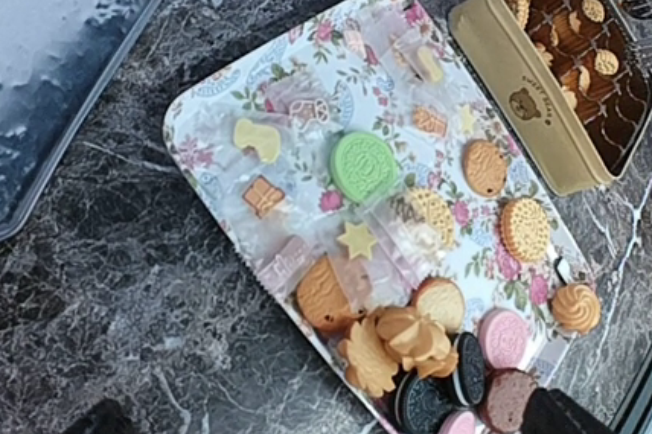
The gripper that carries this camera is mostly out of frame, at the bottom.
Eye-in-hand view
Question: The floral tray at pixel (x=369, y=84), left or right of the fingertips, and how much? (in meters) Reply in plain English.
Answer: The horizontal offset in the image from the tool tip to the floral tray at pixel (x=369, y=84) is 0.028 m to the right.

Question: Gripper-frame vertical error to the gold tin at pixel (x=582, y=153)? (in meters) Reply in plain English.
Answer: In the tool frame, the vertical correction needed to align with the gold tin at pixel (x=582, y=153) is 0.059 m down.

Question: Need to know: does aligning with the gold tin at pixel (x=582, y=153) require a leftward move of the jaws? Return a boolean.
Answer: False

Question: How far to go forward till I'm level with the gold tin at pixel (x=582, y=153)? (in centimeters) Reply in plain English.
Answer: Measured along the approach axis, the fingertips are short of the gold tin at pixel (x=582, y=153) by 26.4 cm.

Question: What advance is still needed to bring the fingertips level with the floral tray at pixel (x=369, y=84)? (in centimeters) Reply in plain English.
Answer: Ignoring sideways offset, the floral tray at pixel (x=369, y=84) is ahead of the fingertips along the tool axis by 26.1 cm.

